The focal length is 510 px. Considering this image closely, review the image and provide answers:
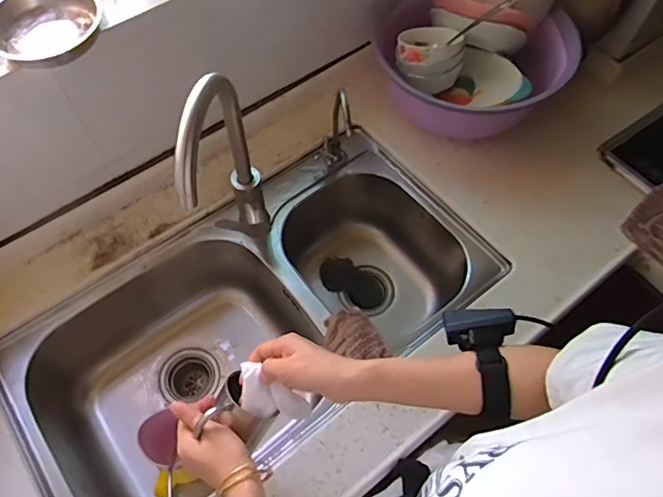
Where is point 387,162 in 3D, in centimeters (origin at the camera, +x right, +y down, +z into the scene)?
(10.2, -15.7, 92.8)

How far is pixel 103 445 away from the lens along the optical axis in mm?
808

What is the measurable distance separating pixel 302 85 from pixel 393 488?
0.675 meters

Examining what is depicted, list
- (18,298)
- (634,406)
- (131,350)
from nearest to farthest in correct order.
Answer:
(634,406) < (18,298) < (131,350)

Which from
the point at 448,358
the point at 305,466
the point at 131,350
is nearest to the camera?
the point at 448,358

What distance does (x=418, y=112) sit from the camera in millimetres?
901

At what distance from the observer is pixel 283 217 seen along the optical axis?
873 millimetres

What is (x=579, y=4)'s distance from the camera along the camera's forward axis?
897 mm

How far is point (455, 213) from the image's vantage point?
2.847ft

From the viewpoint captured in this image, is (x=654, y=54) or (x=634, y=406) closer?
(x=634, y=406)

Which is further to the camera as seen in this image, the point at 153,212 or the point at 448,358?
the point at 153,212

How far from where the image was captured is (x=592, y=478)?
0.280 meters

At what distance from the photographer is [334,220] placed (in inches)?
40.04

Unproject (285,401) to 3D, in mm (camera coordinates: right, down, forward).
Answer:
(-50, 165, 545)

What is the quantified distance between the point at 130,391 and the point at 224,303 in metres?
0.224

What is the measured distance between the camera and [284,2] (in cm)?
93.5

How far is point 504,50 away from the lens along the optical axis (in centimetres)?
88.8

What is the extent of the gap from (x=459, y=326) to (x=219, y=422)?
0.895 feet

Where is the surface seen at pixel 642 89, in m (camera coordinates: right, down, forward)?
(0.576, -0.296, 0.964)

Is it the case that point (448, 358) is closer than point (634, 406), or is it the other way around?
point (634, 406)

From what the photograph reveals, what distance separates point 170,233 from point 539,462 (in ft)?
2.209

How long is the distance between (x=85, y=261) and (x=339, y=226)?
473 mm

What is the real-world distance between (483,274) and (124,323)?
2.084 feet
